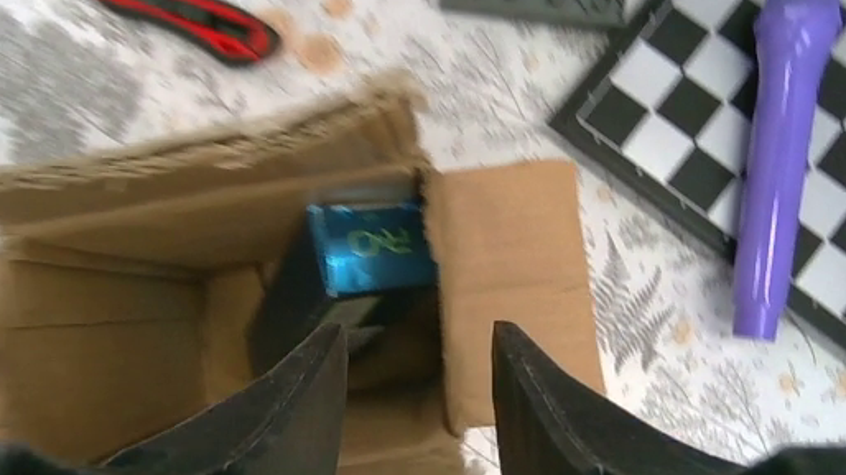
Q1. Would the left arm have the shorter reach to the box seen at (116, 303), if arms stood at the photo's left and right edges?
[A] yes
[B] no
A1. [A]

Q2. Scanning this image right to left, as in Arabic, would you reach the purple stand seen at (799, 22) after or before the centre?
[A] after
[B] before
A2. [B]

